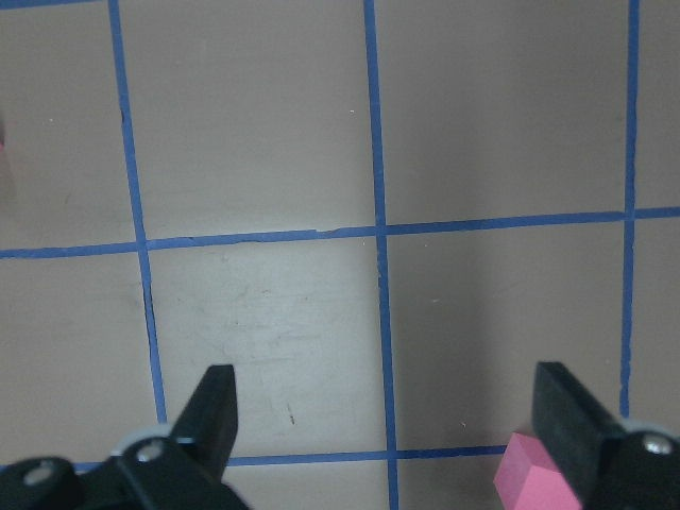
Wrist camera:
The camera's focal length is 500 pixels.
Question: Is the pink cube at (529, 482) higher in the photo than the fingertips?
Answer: No.

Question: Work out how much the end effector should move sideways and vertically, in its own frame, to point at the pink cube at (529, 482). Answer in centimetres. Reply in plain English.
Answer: The in-plane displacement from the gripper axis to the pink cube at (529, 482) amounts to 14.8 cm to the right and 22.7 cm down.

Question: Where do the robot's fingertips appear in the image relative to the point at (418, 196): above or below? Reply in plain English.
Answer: In the image, the robot's fingertips are below the point at (418, 196).

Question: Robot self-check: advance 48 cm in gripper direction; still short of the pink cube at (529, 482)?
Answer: no

